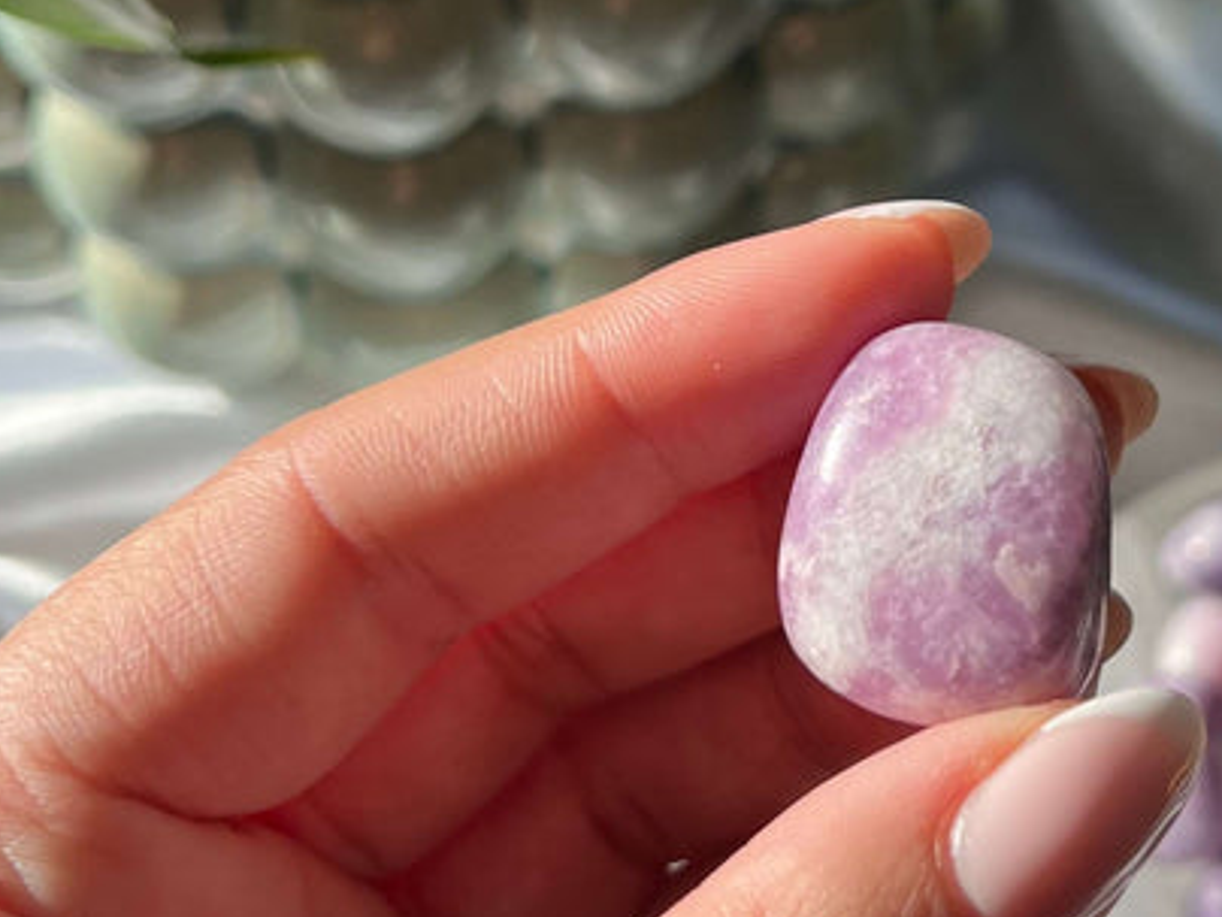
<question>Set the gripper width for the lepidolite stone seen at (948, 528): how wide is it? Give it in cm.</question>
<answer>2.1 centimetres</answer>
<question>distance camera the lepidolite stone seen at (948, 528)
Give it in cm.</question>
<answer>23.4 centimetres</answer>
